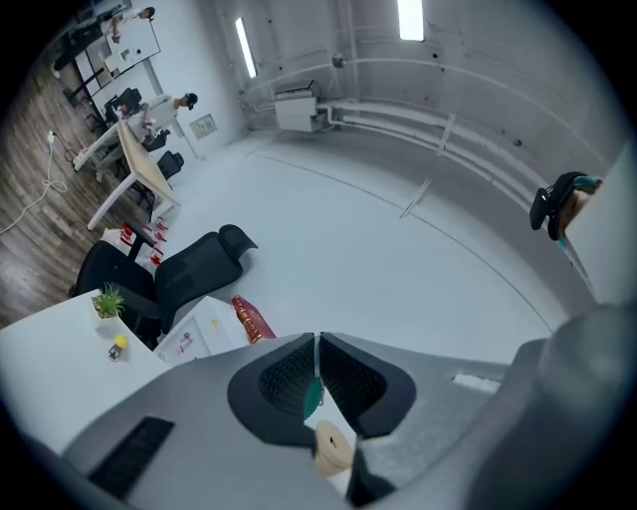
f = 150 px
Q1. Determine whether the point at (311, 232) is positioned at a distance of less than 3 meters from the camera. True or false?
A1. True

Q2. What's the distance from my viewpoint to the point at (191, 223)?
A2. Approx. 1.41 meters

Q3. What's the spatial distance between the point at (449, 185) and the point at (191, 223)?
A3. Approx. 2.94 meters

